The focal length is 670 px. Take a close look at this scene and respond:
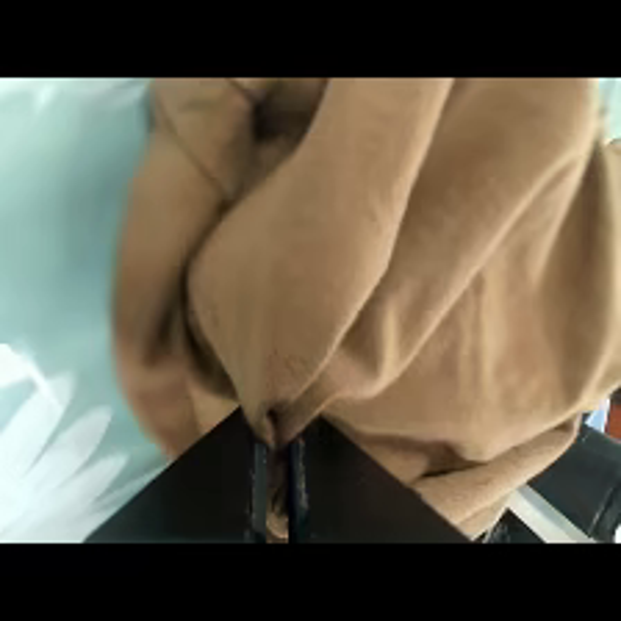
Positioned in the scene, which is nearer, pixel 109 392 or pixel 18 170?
pixel 18 170

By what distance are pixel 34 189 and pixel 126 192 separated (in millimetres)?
24

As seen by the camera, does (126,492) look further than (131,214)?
Yes

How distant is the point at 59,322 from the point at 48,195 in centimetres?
3.3

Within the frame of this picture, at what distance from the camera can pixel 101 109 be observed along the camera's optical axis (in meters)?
0.146

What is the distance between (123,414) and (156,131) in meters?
0.083

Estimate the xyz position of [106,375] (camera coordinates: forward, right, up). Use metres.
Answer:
(0.182, -0.050, -0.015)

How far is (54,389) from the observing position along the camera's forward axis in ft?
0.555

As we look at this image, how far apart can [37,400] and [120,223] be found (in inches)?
1.94

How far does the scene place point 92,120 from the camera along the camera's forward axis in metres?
0.146

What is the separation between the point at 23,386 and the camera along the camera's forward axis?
0.162 m

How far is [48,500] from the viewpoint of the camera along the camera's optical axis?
0.602 ft

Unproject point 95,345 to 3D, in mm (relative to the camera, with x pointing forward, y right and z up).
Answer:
(174, -51, -6)

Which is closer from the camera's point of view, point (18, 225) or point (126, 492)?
point (18, 225)

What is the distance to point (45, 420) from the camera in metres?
0.171

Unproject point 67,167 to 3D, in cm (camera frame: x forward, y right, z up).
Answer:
(14.6, -4.9, 3.4)

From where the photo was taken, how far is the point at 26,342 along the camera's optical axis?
15.7cm

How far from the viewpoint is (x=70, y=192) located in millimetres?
149

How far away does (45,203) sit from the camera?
5.74 inches
